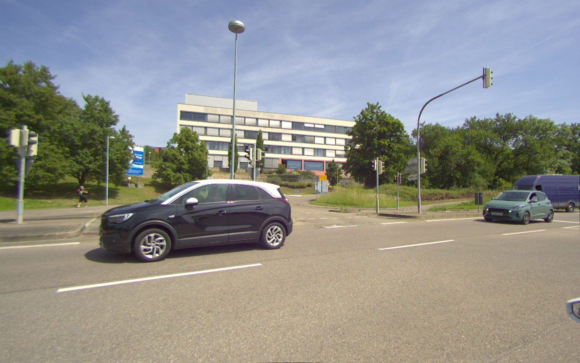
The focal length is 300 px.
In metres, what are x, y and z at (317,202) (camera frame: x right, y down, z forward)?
(2.88, 2.14, 34.59)

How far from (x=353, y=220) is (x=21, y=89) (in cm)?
3257

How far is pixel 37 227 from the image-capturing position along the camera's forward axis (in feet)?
27.9

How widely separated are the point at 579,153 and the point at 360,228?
5639 cm

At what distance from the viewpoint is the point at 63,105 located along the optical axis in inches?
1209

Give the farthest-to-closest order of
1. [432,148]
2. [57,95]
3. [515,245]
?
[432,148] > [57,95] > [515,245]

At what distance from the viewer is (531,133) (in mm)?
44749

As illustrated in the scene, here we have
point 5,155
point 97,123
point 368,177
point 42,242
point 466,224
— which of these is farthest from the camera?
point 368,177

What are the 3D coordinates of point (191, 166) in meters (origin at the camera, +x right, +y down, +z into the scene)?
(-15.51, -2.52, 45.69)

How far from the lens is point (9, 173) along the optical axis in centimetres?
2542

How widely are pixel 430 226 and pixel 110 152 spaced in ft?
104

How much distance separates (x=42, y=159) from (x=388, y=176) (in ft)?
127

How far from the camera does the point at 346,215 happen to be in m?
15.6

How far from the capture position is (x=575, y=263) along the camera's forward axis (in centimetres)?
598

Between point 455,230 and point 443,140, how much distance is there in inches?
1461

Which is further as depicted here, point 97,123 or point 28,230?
point 97,123

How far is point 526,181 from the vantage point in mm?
22657

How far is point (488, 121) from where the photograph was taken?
45.8 meters

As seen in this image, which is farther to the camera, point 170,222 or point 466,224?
point 466,224

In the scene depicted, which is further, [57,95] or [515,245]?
[57,95]

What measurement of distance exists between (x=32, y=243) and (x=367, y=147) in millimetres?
42049

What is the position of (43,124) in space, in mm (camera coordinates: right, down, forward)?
(-23152, -5327, 27710)

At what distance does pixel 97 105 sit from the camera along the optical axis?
33275 millimetres
